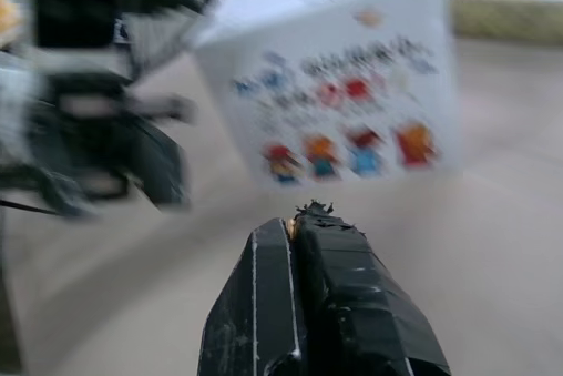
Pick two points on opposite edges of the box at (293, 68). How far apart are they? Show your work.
True size ≈ 15.8 cm
Opposite edges: (207, 82), (453, 44)
Apparent size = √((453 − 207)² + (82 − 44)²) = 249 px
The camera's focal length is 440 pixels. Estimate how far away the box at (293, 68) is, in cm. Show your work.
Distance from the camera = focal length × true size ÷ apparent size = 440 × 15.8 ÷ 249 = 27.9 cm
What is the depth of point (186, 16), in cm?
21.4
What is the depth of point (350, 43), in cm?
26.4
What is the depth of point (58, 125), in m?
0.195
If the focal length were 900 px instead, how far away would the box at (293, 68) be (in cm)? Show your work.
Distance from the camera = focal length × true size ÷ apparent size = 900 × 15.8 ÷ 249 = 57.1 cm
